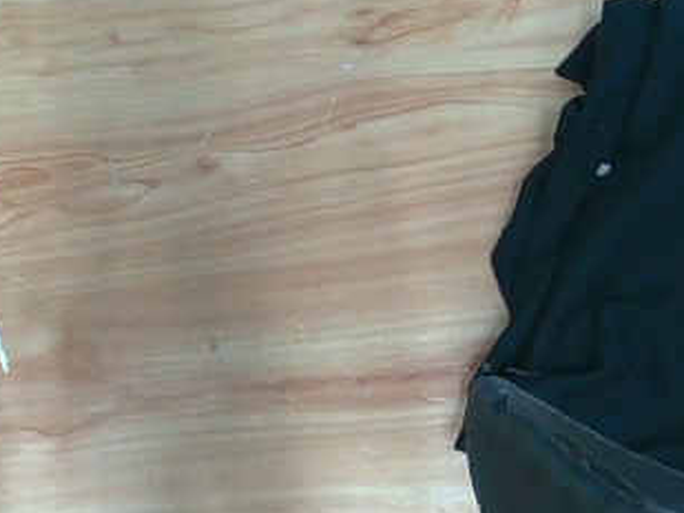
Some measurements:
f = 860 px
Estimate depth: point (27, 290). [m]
0.412
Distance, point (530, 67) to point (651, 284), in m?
0.121
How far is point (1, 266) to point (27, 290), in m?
0.019
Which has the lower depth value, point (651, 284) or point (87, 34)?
point (651, 284)
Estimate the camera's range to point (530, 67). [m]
0.423
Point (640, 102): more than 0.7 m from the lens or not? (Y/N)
N
